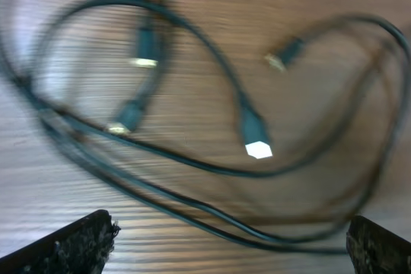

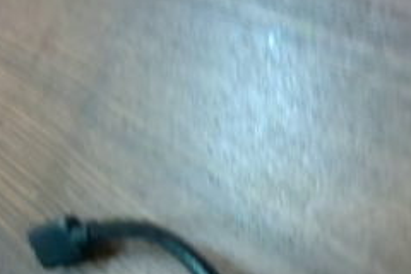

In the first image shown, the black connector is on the left.
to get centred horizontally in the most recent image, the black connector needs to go right.
